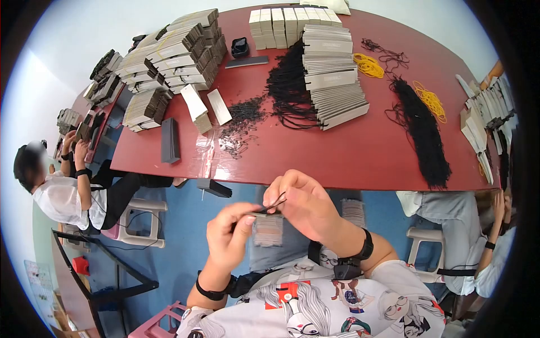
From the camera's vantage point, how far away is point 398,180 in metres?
0.28

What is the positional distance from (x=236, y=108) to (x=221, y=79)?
138 millimetres

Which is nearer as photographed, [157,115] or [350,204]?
[157,115]

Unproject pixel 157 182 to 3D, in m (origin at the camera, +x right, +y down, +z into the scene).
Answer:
(-0.649, 0.093, 0.974)

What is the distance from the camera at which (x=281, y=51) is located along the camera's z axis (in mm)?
447

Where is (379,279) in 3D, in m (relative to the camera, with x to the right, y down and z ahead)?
(0.212, 0.196, 0.201)

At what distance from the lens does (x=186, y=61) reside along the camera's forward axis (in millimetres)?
324

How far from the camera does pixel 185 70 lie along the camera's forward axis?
35.9cm

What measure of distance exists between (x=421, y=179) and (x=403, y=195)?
75.1 centimetres

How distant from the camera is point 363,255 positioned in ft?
0.79

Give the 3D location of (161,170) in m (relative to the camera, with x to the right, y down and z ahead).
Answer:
(-0.245, 0.006, 0.386)

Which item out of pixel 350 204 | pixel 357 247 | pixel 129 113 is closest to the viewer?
pixel 357 247

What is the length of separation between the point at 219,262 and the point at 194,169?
0.21 meters

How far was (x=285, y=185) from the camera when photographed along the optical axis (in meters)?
0.20

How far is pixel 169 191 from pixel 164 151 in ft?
3.23

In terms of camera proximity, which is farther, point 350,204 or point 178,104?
point 350,204

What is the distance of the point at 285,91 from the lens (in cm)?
38.0

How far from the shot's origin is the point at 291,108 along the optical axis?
361mm

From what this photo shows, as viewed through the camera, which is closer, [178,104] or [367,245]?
[367,245]

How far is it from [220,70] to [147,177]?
28.93 inches

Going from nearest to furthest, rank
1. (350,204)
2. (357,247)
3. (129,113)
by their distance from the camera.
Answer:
(357,247) → (129,113) → (350,204)

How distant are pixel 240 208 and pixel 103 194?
0.95 m

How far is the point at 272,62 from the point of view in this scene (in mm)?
428
